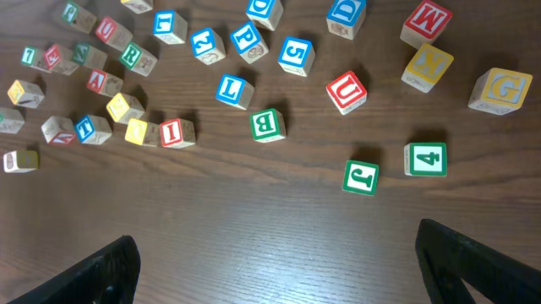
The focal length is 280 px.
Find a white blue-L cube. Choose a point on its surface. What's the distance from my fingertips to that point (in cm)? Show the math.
Where the fingertips would meet: pixel (267, 251), depth ≈ 9.5 cm
White blue-L cube: pixel (235, 89), depth ≈ 31.1 cm
Forward = object depth - fingertip depth = 31.1 - 9.5 = 21.6 cm
Right of the fingertips ≈ -3.6 cm
Down from the fingertips ≈ -10.4 cm
Total distance = √(forward² + right² + down²) = √(21.6² + (-3.6)² + (-10.4)²) = 24.2 cm
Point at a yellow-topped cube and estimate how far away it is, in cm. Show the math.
Position in the image: (428, 64)
Opposite edges: (413, 58), (440, 77)
Size in the image = √((440 - 413)² + (77 - 58)²) = 33 px
True size ≈ 3.0 cm
Distance = focal length · true size / size in the image = 280 · 3.0 / 33 = 25.5 cm
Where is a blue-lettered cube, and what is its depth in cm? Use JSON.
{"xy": [347, 15], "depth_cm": 27.7}
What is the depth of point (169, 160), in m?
0.369
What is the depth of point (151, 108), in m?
0.384
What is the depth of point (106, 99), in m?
0.412
